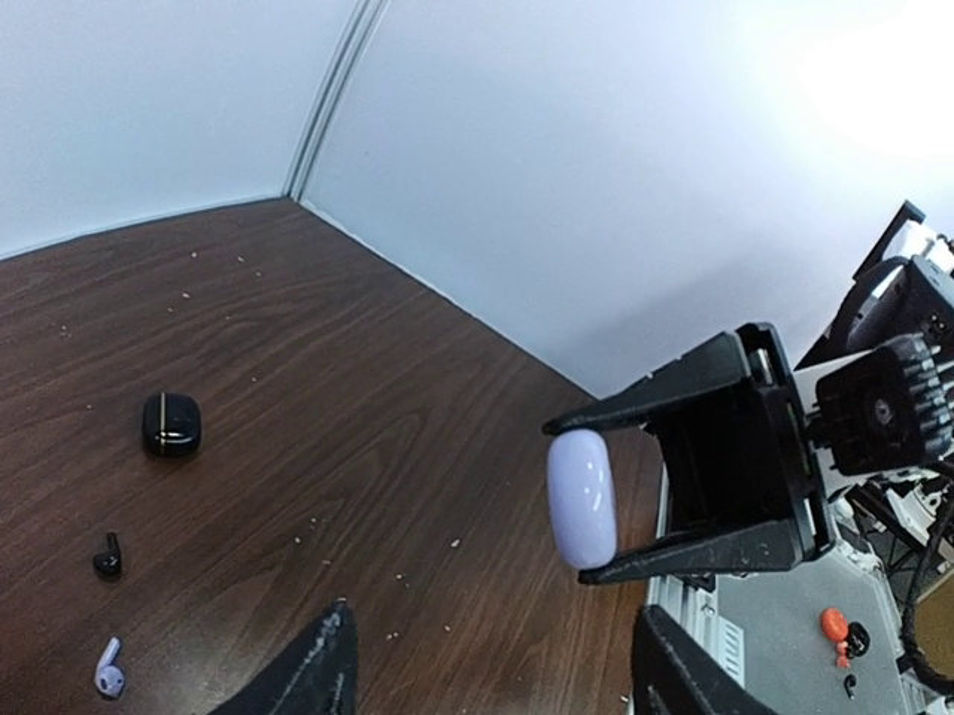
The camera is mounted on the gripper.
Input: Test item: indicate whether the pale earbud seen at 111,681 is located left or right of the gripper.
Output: Left.
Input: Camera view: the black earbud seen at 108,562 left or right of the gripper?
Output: Left.
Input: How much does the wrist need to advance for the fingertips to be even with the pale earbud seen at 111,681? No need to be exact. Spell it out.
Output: Twenty-seven millimetres.
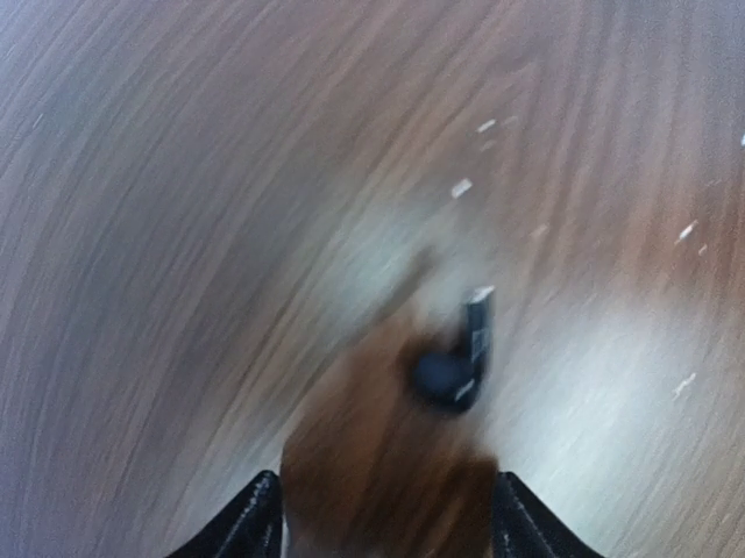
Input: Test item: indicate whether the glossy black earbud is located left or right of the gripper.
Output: Right.
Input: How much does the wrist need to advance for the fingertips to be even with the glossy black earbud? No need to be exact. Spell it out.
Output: Eighteen millimetres.
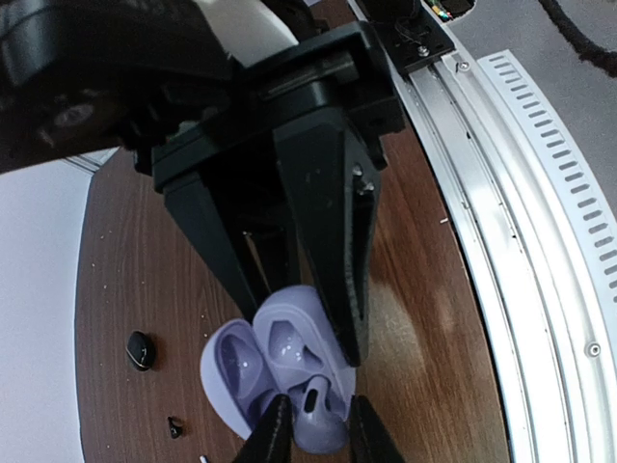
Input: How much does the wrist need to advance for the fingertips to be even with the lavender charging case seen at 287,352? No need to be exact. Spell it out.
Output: Eight millimetres.
